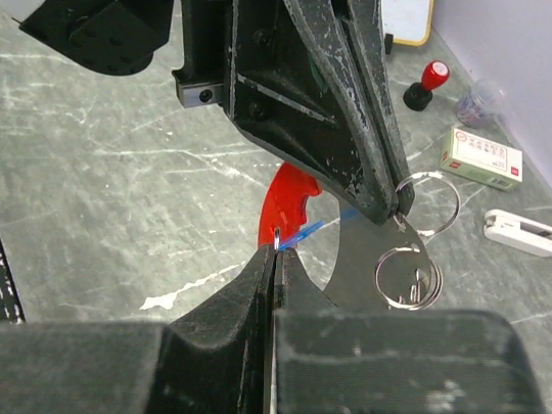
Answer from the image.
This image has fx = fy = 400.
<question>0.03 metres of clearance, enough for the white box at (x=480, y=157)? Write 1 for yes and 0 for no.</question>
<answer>0</answer>
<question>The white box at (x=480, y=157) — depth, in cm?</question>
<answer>56.9 centimetres</answer>
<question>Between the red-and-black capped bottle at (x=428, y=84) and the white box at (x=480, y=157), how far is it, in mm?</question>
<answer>129 millimetres</answer>
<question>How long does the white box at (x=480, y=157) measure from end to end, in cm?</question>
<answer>11.7 centimetres</answer>
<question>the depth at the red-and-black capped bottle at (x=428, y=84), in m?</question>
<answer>0.580 metres</answer>
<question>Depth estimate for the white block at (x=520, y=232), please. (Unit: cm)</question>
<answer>54.5 centimetres</answer>
